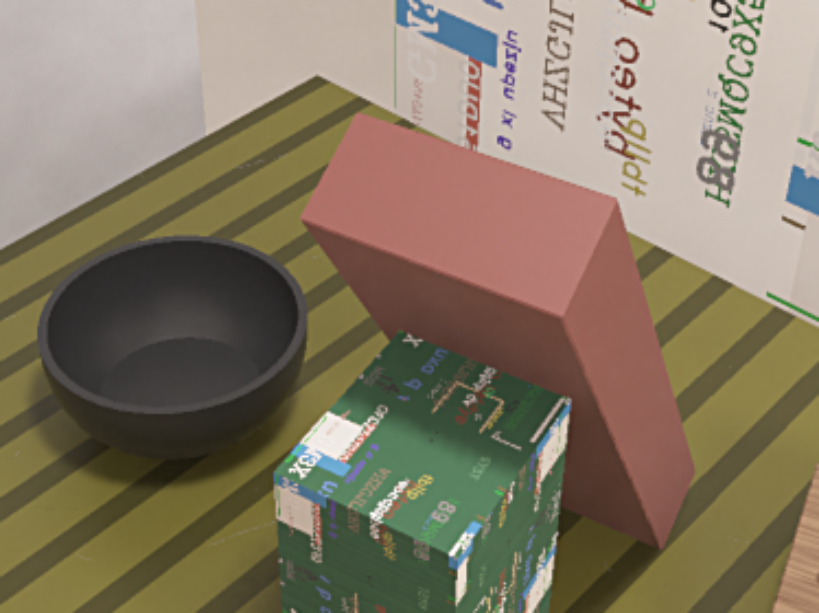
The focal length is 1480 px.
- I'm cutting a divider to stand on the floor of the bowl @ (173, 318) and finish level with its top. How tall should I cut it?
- 4 cm
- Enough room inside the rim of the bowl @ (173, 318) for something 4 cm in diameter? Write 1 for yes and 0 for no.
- 1
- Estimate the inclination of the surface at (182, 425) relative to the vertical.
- 3 deg
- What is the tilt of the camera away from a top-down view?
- 49 deg
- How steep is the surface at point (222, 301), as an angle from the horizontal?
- 62 deg
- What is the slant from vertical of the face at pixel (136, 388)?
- 90 deg
